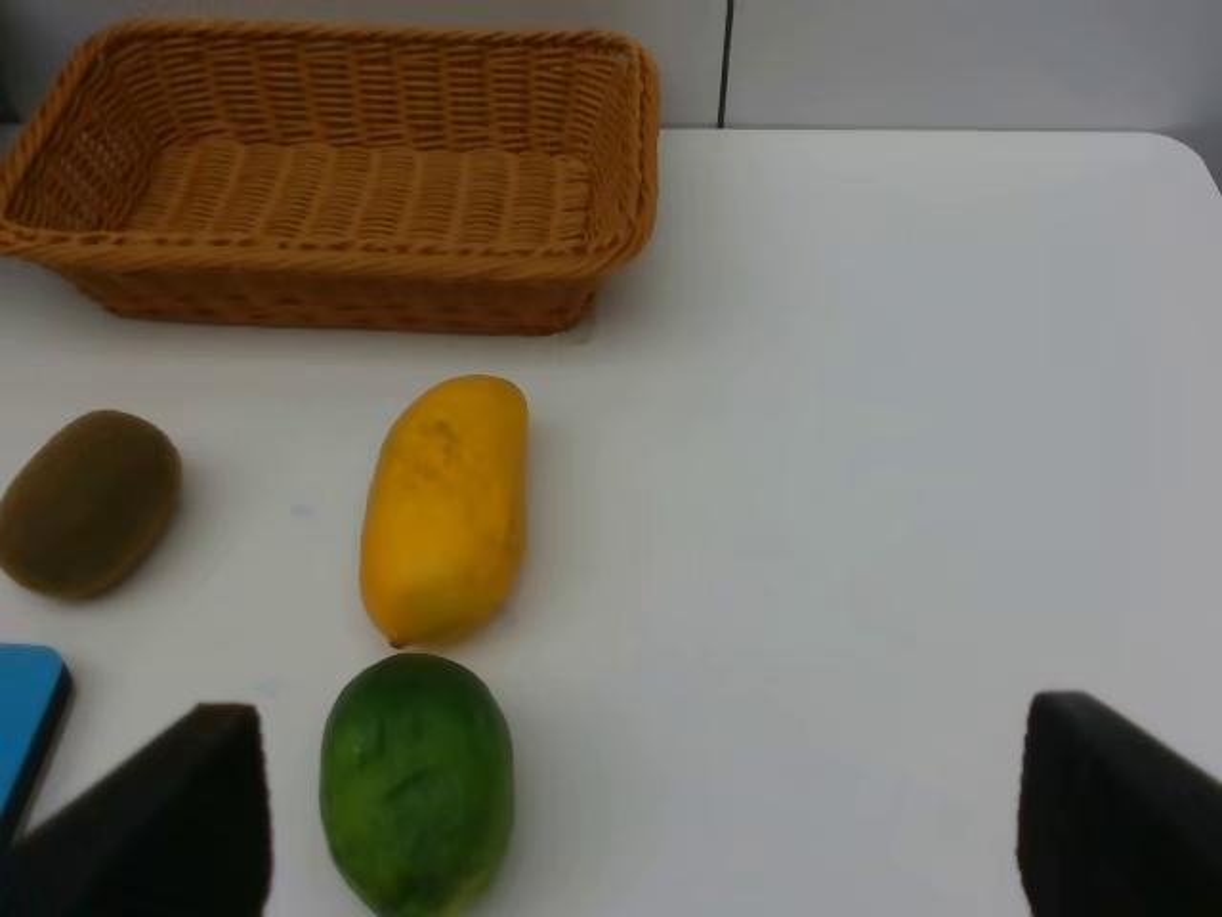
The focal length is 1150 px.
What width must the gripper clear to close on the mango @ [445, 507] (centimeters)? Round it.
The mango @ [445, 507]: about 6 cm.
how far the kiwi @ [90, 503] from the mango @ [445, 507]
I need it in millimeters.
About 135 mm, straight-line.
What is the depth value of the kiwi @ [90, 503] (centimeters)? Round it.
It's roughly 43 cm from the lens.
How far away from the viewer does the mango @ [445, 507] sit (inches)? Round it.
It's 16 in away.
